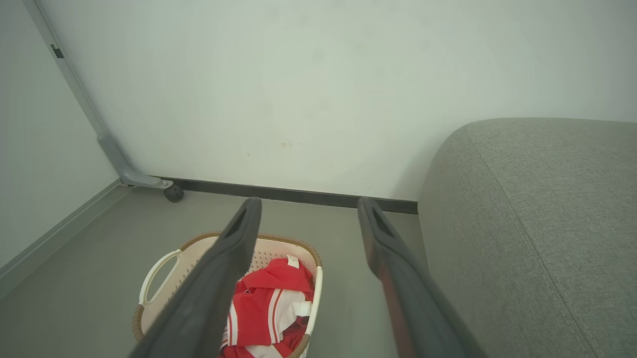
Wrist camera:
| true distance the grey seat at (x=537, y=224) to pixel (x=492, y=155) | 145 millimeters |
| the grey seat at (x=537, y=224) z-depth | 252 millimeters |
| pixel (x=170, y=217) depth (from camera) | 792 millimeters |
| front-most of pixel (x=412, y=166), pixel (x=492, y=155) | pixel (x=492, y=155) |
